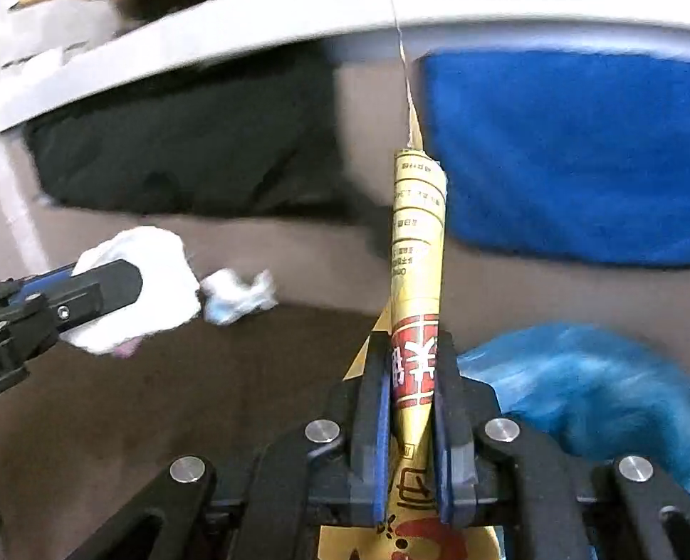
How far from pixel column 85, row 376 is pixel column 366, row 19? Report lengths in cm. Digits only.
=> 47.7
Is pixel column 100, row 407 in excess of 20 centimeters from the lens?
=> yes
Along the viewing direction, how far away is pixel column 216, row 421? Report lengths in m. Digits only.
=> 0.373
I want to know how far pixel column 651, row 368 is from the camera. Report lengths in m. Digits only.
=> 0.296
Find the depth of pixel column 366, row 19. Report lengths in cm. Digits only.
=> 28.5
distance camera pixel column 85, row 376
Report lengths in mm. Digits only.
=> 447
